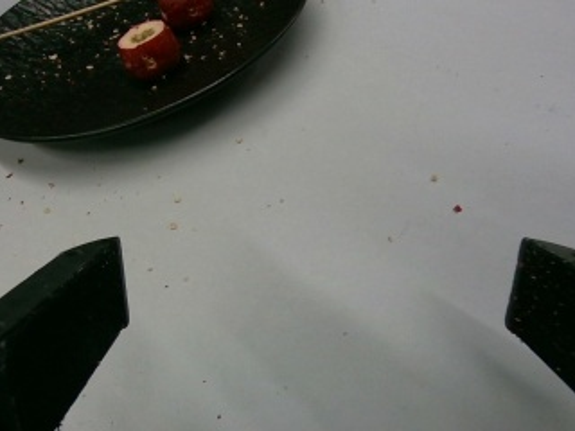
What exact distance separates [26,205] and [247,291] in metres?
0.121

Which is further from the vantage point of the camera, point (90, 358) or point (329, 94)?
point (329, 94)

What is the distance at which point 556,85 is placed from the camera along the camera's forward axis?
164 millimetres

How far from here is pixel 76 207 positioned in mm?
173

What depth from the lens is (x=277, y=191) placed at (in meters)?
0.158

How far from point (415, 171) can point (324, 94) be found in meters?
0.063

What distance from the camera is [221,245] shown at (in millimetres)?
147

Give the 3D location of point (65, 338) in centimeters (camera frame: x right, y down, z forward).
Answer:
(-3.8, 2.1, 6.6)

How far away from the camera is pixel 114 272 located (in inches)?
3.26

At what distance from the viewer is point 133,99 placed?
0.188m

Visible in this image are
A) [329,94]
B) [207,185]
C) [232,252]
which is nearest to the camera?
[232,252]

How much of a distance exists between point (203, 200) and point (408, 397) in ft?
0.341

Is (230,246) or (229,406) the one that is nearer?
(229,406)

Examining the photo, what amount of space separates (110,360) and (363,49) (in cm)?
18.2

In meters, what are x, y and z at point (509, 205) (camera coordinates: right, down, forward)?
(0.076, -0.003, 0.136)

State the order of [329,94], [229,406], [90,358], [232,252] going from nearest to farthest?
1. [90,358]
2. [229,406]
3. [232,252]
4. [329,94]

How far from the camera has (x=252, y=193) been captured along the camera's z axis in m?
0.159

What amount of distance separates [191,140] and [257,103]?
1.48 inches

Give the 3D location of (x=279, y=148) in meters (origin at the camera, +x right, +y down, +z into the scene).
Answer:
(-0.004, -0.030, 0.171)

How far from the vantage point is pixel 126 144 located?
192mm

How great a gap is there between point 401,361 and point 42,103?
8.31 inches

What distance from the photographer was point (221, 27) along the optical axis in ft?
0.716
